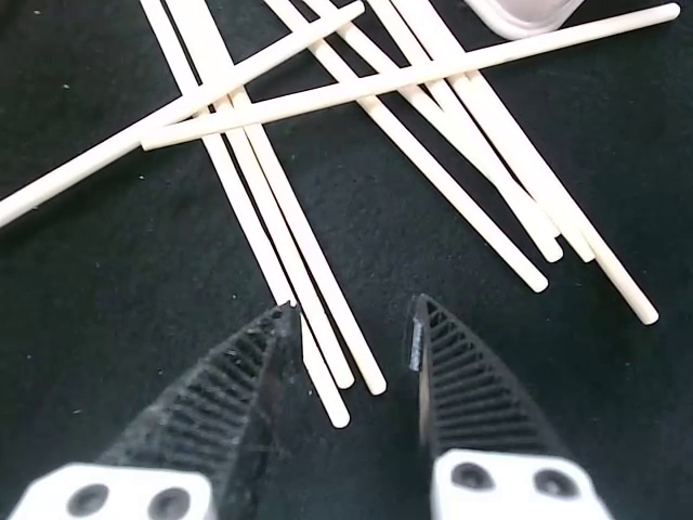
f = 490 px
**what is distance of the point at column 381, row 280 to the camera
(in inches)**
Estimated at 6.6 in.

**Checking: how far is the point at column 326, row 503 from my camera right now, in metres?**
The camera is 0.164 m from the point at column 326, row 503.

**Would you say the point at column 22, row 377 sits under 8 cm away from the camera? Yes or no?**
No

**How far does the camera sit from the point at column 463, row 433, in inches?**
Looks like 3.6 in.

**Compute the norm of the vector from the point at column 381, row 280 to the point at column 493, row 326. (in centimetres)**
Somewhere around 4.2 cm.

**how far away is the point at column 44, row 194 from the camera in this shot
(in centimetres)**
About 15.3 cm.

